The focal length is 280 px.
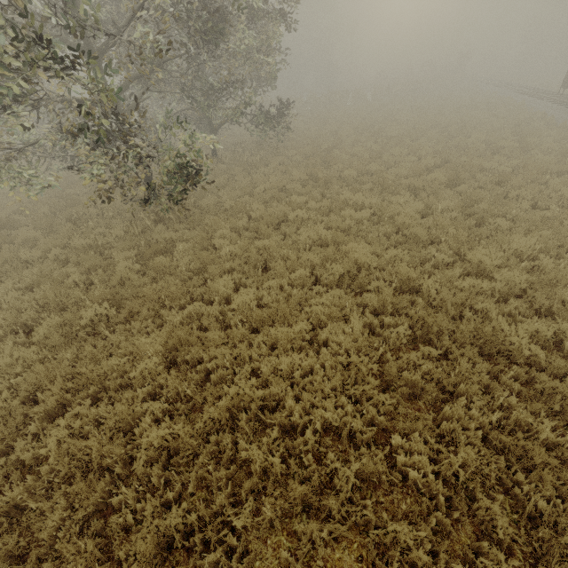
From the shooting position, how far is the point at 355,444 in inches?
164

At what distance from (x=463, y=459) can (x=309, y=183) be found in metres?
11.0

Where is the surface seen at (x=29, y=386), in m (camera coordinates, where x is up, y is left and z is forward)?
(-1.79, 4.44, 4.96)

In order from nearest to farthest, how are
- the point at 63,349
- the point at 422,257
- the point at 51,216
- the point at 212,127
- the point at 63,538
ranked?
1. the point at 63,538
2. the point at 63,349
3. the point at 422,257
4. the point at 51,216
5. the point at 212,127

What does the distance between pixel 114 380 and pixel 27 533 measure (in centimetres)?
204

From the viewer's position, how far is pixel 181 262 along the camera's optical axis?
309 inches

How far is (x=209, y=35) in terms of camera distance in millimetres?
8648

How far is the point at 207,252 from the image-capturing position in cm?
830

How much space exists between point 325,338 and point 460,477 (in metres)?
2.75

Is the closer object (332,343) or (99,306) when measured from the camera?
(332,343)

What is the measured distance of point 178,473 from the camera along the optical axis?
13.3 feet

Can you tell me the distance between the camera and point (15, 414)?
15.4 ft

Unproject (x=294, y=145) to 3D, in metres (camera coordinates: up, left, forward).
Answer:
(9.02, -0.66, 18.44)

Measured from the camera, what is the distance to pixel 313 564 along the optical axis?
3.21 metres

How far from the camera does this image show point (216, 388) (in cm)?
476

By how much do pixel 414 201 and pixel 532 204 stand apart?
3734mm

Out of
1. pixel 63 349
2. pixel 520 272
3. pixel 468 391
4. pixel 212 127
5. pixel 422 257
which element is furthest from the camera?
pixel 212 127

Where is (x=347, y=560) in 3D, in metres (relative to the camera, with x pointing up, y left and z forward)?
(-3.05, -0.70, 3.13)

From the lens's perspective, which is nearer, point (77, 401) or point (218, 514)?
point (218, 514)

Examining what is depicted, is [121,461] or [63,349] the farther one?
[63,349]

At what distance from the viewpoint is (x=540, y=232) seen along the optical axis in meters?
7.50
